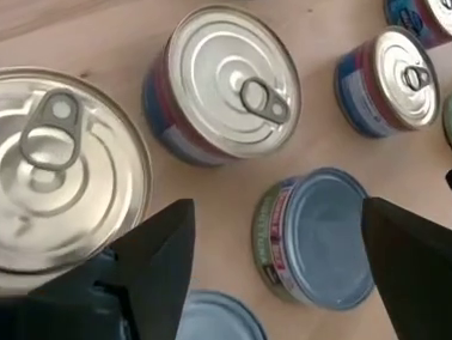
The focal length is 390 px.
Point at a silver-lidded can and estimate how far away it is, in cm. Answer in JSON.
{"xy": [214, 72], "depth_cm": 20.6}
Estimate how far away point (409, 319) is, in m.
0.08
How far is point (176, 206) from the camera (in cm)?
10.0
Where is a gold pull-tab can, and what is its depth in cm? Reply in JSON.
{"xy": [22, 177], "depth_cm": 14.5}
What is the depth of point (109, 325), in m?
0.06
